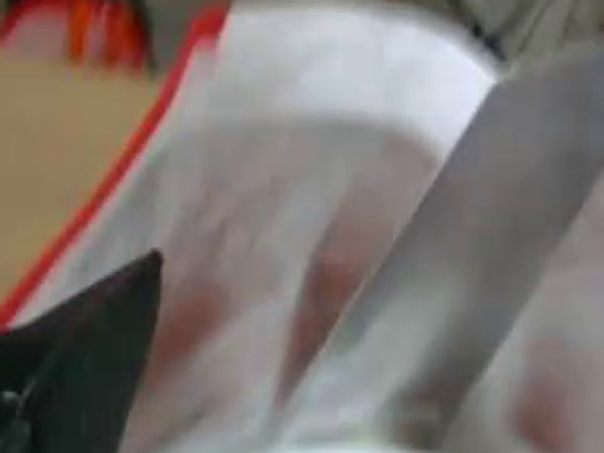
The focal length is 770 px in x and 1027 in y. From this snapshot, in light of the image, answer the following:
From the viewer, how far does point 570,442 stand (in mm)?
314

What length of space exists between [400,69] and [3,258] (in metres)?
0.361

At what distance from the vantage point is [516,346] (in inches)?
12.73

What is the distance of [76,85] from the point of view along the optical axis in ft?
2.112

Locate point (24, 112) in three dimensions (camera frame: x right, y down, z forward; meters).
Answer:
(-0.204, -0.063, 0.605)

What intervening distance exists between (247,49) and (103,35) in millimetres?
1456

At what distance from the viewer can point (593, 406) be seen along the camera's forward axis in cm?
30.6

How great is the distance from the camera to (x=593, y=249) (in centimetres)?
29.8

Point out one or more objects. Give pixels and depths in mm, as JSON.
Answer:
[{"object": "bag", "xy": [581, 249], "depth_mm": 301}]

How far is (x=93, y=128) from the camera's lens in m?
0.621

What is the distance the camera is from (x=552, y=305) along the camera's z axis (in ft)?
1.021

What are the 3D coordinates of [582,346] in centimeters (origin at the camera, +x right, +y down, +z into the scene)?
(11.7, 3.7, 30.6)

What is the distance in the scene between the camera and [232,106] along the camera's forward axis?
20.7cm
